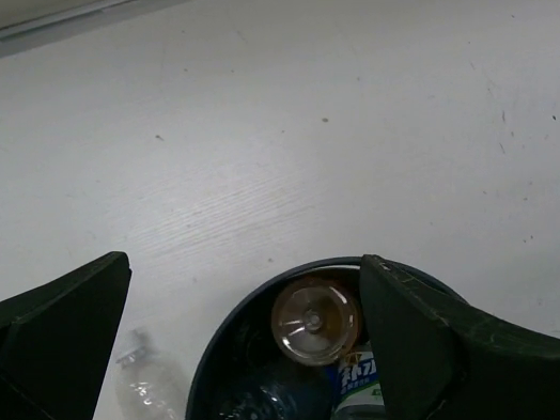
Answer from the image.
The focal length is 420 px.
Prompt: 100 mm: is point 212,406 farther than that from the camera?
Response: Yes

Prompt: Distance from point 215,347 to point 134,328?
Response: 247 mm

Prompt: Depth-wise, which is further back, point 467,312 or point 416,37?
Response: Point 416,37

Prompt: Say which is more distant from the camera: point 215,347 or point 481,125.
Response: Point 481,125

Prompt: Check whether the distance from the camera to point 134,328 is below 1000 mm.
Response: Yes

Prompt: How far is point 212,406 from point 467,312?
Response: 224 mm

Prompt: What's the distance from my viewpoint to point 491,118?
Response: 557 mm

